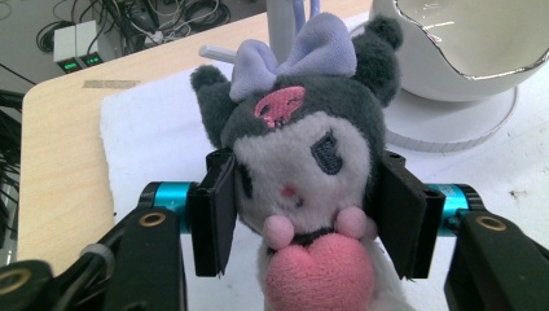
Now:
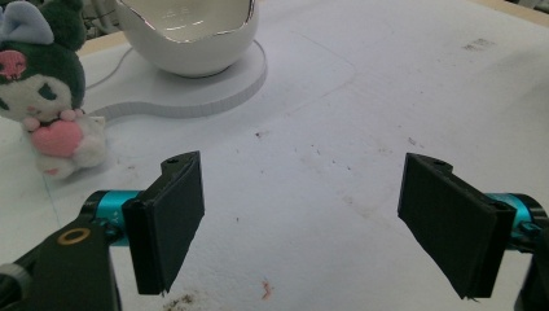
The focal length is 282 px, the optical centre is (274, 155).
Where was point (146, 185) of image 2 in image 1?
hidden
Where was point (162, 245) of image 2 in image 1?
on the gripper
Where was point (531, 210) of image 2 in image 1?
on the gripper
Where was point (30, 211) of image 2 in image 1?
hidden
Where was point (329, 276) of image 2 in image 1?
out of view
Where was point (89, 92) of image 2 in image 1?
hidden
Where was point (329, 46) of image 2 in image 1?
out of view
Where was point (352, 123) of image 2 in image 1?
out of view
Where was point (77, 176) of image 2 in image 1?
hidden
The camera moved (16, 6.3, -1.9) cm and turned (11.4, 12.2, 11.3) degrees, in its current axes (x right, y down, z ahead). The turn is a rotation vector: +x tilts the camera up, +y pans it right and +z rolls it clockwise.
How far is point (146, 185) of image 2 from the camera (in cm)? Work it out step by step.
In image 1: hidden, so can't triangulate
Estimated depth ≈ 22.6 cm
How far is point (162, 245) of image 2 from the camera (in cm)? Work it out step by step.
In image 1: it moves with the camera, so can't triangulate
Estimated depth ≈ 7.2 cm
